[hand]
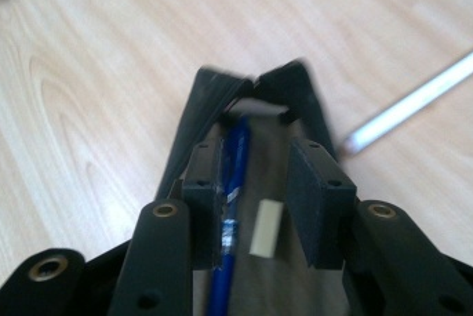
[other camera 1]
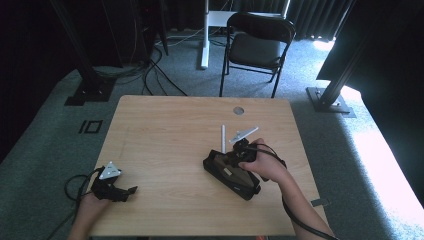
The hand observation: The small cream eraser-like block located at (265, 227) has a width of 1.3cm.
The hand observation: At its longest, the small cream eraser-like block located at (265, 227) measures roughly 3.4cm.
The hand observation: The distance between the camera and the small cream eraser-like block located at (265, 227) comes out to 18.1cm.
